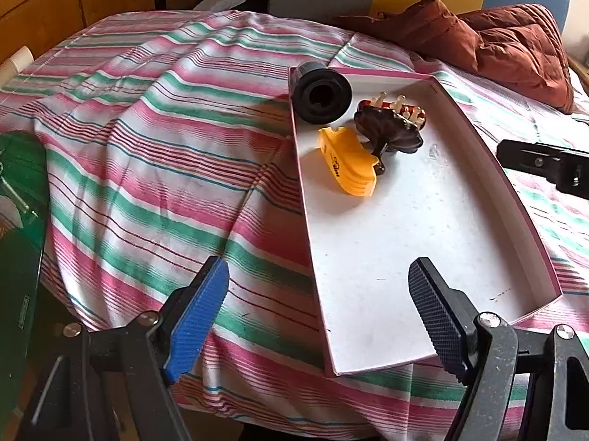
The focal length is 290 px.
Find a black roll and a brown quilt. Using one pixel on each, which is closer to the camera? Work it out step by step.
Black roll: pixel (321, 91), depth ≈ 27.6 cm
Brown quilt: pixel (509, 45), depth ≈ 44.0 cm
Compare the depths: 27.6 < 44.0
Closer: black roll
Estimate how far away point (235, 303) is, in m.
0.170
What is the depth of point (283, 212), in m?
0.222
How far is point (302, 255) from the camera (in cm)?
20.1
